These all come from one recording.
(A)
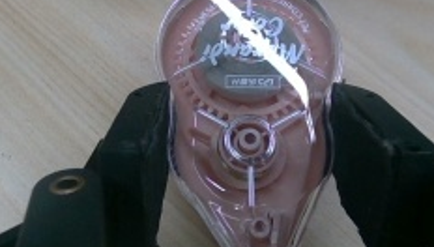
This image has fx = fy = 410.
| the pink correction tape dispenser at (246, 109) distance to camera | 8.7 cm |
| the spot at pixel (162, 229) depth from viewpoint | 12.5 cm |
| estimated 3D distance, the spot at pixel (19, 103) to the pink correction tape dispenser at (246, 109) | 9.0 cm |
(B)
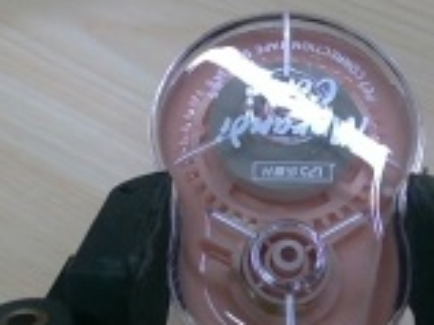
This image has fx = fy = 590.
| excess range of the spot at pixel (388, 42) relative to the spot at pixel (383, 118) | 11.7 cm |
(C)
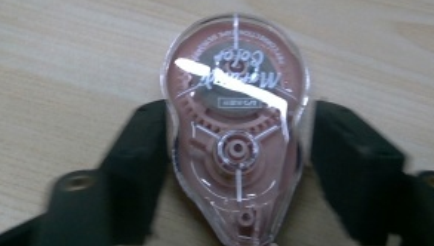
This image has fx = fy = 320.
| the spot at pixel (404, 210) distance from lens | 6.7 cm |
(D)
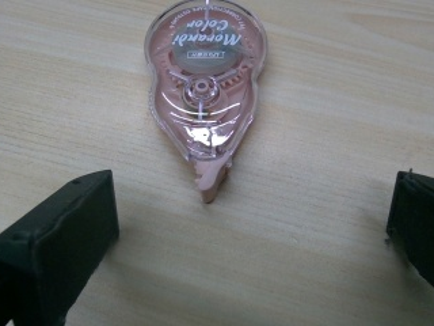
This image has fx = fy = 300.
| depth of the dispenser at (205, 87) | 11.0 cm |
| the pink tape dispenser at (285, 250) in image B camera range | 8.4 cm |
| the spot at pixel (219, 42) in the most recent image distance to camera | 11.7 cm |
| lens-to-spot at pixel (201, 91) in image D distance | 10.8 cm |
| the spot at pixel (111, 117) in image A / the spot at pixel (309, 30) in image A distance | 7.4 cm |
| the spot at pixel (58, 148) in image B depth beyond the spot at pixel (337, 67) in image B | 8.5 cm |
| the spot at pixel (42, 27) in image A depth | 15.0 cm |
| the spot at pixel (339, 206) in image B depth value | 8.7 cm |
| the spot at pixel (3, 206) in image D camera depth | 10.6 cm |
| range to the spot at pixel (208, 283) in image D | 9.2 cm |
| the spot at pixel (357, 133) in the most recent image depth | 11.6 cm |
